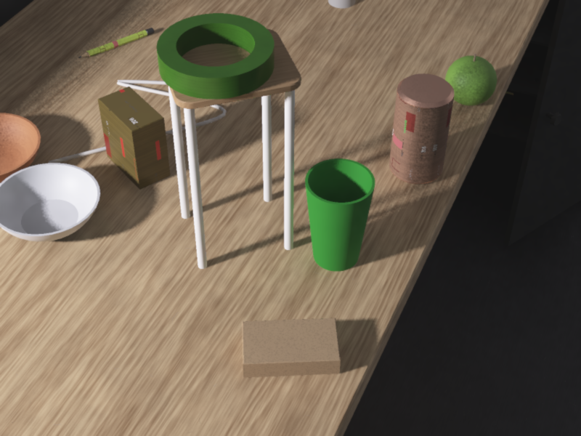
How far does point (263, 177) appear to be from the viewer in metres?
1.146

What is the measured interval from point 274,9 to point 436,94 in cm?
44.8

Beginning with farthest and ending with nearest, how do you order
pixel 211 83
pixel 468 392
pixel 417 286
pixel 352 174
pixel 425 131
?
1. pixel 417 286
2. pixel 468 392
3. pixel 425 131
4. pixel 352 174
5. pixel 211 83

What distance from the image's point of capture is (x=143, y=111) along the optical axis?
109.3 cm

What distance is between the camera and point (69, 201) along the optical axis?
110.6 centimetres

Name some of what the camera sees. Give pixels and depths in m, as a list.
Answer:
- can (420, 128): 1.074 m

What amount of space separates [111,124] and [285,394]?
0.404 meters

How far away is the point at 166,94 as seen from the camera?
1.264 metres

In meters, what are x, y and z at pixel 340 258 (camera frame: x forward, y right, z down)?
(1.014, 0.055, 0.044)

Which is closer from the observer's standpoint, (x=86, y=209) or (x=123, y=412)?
(x=123, y=412)

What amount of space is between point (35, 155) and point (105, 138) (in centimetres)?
8.6

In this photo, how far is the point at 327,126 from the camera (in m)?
1.221

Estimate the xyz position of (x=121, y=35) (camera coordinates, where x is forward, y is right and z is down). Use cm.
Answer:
(137.6, -24.9, -26.9)

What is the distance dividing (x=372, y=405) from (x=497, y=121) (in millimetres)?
979

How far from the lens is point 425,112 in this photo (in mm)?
1058

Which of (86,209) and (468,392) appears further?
(468,392)

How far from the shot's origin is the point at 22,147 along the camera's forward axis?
1172 mm

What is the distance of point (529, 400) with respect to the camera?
1.837 metres
